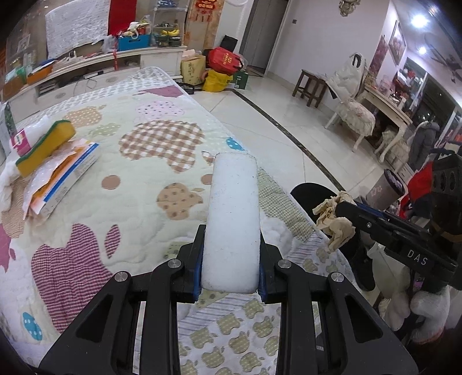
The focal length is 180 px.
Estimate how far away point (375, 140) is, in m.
2.07
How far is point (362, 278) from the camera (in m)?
0.64
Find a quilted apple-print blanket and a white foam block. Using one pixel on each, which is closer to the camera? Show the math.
Quilted apple-print blanket: pixel (140, 203), depth: about 17.6 cm
White foam block: pixel (231, 242), depth: about 8.3 cm
Depths: 8.3 < 17.6
Closer to the camera: white foam block
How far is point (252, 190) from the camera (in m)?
0.10
